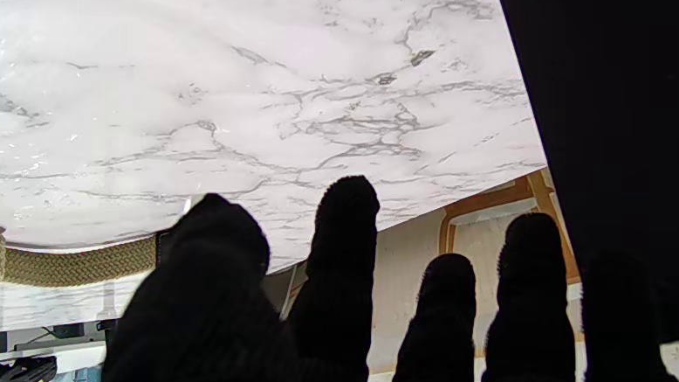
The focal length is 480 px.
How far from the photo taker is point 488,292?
58.1cm

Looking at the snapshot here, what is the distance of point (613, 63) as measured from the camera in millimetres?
144

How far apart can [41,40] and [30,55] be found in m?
0.011

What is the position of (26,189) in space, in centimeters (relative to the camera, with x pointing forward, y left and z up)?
(32.4, 18.7, 0.1)

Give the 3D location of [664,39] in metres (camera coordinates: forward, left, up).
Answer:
(0.133, -0.100, 0.047)

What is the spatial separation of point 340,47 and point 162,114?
0.100 metres

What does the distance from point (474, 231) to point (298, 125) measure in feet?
1.297

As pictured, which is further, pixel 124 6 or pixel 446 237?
pixel 446 237

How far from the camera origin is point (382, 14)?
0.648ft

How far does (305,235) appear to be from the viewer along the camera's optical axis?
581mm

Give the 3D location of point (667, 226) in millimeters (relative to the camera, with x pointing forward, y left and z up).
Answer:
(131, -99, -11)

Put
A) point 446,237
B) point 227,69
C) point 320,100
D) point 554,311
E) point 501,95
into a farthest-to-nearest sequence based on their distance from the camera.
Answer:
point 446,237, point 501,95, point 320,100, point 227,69, point 554,311

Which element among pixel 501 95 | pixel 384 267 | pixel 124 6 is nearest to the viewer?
pixel 124 6

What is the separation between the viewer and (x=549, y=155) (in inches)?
6.32

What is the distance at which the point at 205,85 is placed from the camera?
0.233 meters

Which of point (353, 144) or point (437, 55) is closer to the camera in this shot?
point (437, 55)

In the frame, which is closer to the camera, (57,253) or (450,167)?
(450,167)

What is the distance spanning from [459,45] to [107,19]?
0.480ft

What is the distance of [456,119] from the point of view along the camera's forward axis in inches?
12.31

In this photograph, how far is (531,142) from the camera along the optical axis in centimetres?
38.0

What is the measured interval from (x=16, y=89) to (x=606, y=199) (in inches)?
9.24

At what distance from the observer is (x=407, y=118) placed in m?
0.301

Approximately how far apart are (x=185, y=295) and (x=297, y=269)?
86.5cm
